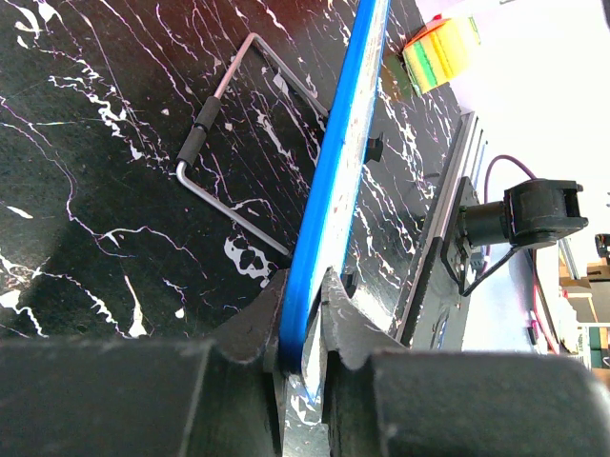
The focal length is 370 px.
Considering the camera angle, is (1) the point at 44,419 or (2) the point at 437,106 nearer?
(1) the point at 44,419

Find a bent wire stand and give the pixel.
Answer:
[202, 126]

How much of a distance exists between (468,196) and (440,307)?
22.2 centimetres

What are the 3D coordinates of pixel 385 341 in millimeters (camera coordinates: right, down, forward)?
(18, 25, 84)

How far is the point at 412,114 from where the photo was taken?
0.52 metres

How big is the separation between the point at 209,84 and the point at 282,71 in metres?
0.09

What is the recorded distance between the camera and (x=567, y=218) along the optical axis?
459 mm

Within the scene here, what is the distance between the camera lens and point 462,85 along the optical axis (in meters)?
0.71

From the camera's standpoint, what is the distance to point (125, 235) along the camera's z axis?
204 millimetres

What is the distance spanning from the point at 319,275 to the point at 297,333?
28mm

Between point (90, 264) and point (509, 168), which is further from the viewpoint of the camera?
point (509, 168)

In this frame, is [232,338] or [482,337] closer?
[232,338]

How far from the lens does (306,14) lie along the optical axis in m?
0.37

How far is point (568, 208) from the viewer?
46.8 centimetres

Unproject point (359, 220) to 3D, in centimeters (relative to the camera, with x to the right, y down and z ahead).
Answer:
(5.4, -1.2, 37.9)

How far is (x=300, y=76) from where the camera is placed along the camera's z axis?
1.128ft

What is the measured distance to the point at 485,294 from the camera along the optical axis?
0.63 metres

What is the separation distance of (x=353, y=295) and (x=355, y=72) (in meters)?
0.26
